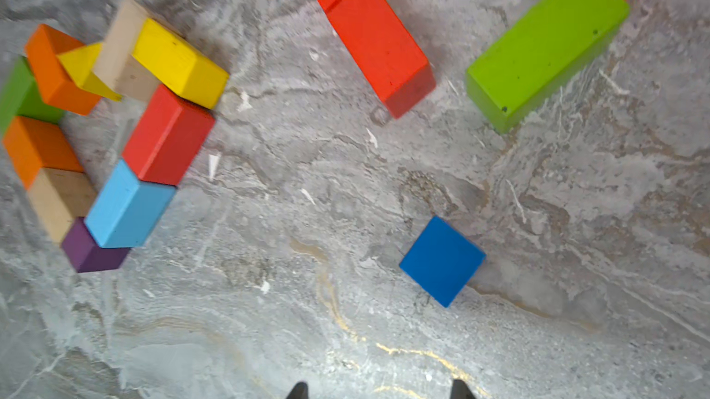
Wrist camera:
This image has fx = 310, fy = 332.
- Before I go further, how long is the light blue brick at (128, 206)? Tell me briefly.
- close to 6 cm
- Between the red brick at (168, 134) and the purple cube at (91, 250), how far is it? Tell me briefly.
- About 10 cm, straight-line.
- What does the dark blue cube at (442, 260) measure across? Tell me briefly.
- About 3 cm.
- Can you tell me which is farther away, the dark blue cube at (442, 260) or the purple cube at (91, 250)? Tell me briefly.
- The purple cube is deeper.
